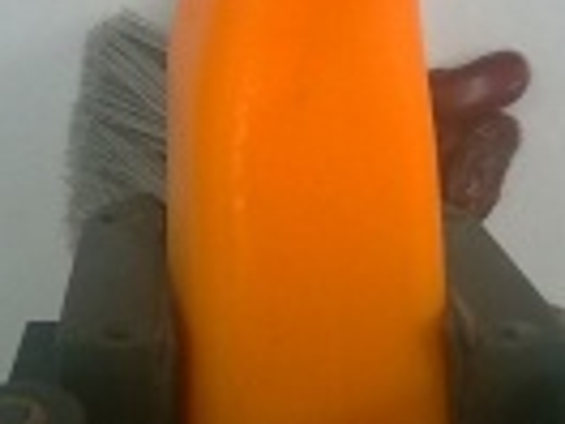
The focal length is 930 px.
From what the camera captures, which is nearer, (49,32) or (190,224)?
(190,224)

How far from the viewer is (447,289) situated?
86 millimetres

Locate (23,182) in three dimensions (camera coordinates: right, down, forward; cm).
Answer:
(-3.9, -0.4, 13.9)

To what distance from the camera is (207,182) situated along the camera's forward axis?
3.26 inches

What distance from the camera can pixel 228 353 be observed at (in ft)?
0.259

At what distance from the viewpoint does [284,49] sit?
8.4 cm

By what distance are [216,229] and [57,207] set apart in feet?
0.209

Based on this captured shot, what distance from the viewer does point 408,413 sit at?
0.260 ft

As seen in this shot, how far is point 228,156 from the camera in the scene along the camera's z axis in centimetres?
8.3

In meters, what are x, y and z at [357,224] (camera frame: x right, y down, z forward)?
(0.006, 0.001, 0.082)

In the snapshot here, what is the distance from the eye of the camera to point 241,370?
0.079 meters

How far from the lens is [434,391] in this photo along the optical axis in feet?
0.263

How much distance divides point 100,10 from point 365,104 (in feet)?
0.232

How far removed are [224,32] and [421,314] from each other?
31 millimetres

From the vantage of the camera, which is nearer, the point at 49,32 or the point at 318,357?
the point at 318,357

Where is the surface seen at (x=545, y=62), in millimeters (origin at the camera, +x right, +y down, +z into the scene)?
(38, -22, 143)

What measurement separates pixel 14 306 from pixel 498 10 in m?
0.085

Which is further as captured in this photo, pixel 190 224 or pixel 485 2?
pixel 485 2

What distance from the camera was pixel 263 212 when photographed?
0.081 m
